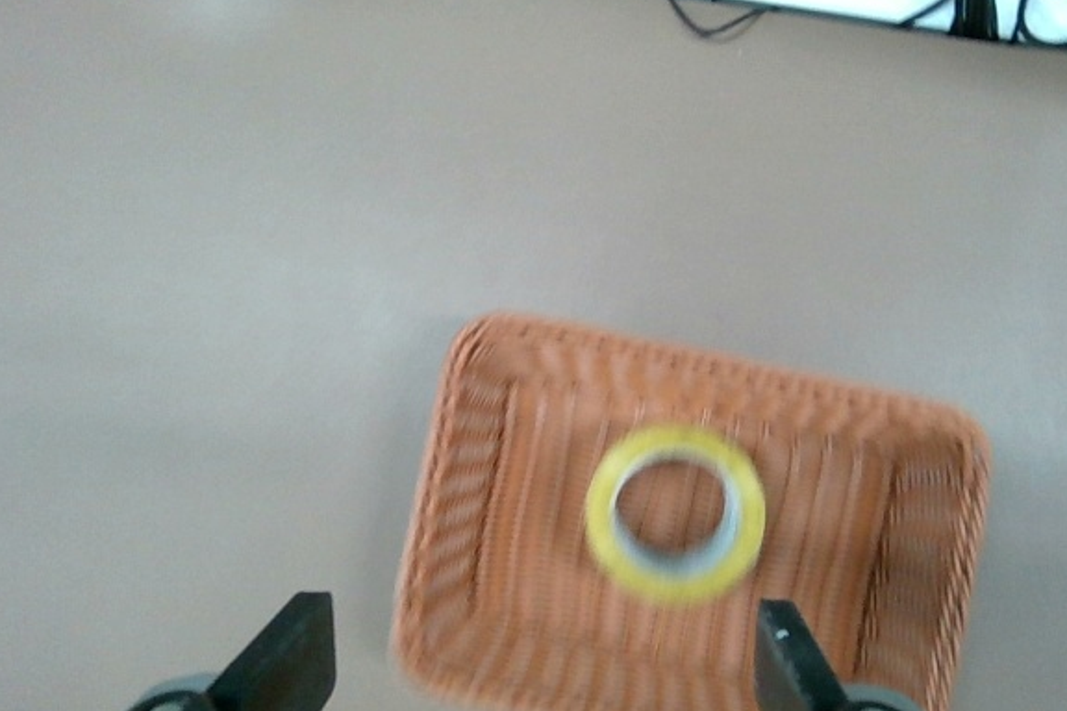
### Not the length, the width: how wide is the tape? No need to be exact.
12 cm

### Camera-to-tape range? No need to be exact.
46 cm

